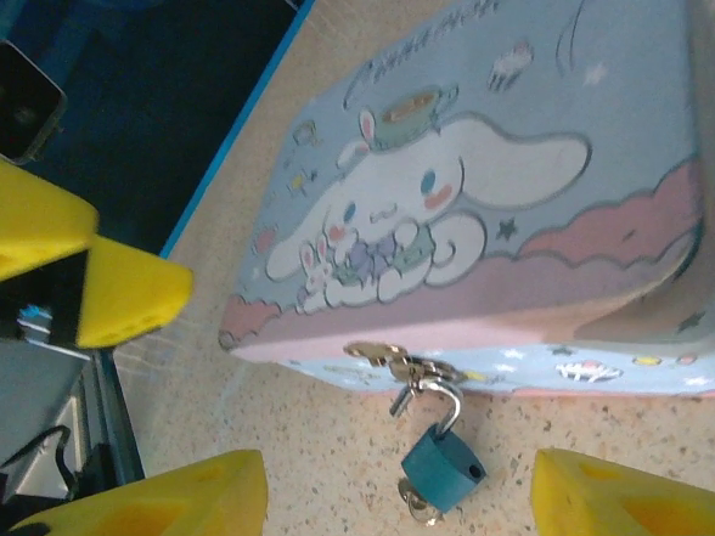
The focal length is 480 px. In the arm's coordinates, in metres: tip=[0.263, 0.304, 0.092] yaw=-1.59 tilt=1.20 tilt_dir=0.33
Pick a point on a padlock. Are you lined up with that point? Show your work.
Padlock: at (443, 463)
Spot straight below the gripper: (426, 481)
Gap right in the picture ~ -0.032 m, ignoring height (the point only appears right of the landing spot because of the viewpoint)
Gap up in the picture ~ 0.019 m
Picture right, in the arm's axes = (cos(yaw), sin(yaw)) = (cos(-1.59), sin(-1.59)) = (-0.019, -1.000)
Picture up, in the arm's axes = (-sin(yaw), cos(yaw)) = (1.000, -0.019)
Move = gap right * picture right + gap up * picture up = -0.032 * (-0.019, -1.000) + 0.019 * (1.000, -0.019) = (0.020, 0.032) m
Target = tip + move = (0.263, 0.304) + (0.020, 0.032) = (0.283, 0.336) m
Distance to move = sqrt(0.020**2 + 0.032**2) = 0.038 m
Lined up (within 0.02 m)? 0.038 >= 0.02, so no
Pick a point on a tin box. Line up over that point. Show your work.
Tin box: at (523, 170)
Spot straight below the gripper: (426, 481)
Gap right in the picture ~ 0.036 m
Gap up in the picture ~ 0.065 m
Picture right, in the arm's axes = (cos(yaw), sin(yaw)) = (cos(-1.59), sin(-1.59)) = (-0.019, -1.000)
Picture up, in the arm's axes = (-sin(yaw), cos(yaw)) = (1.000, -0.019)
Move = gap right * picture right + gap up * picture up = 0.036 * (-0.019, -1.000) + 0.065 * (1.000, -0.019) = (0.064, -0.037) m
Target = tip + move = (0.263, 0.304) + (0.064, -0.037) = (0.327, 0.267) m
Distance to move = sqrt(0.064**2 + (-0.037)**2) = 0.074 m
Lined up to begin with (within 0.02 m)? 0.074 >= 0.02, so no
